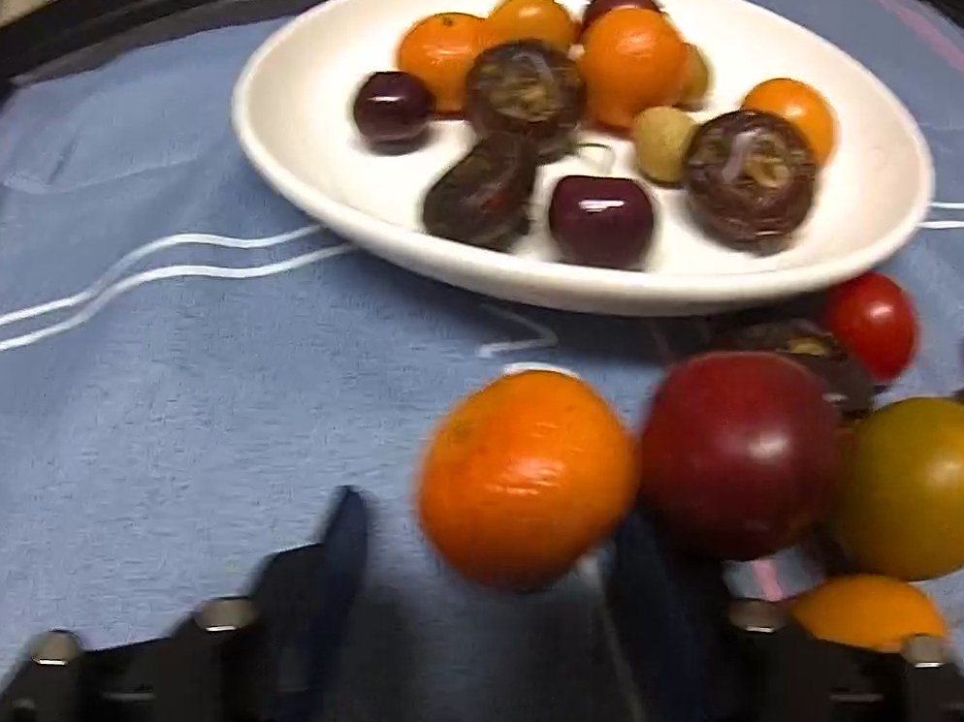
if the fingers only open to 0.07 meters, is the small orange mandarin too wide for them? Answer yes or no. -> No
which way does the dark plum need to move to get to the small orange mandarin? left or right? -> left
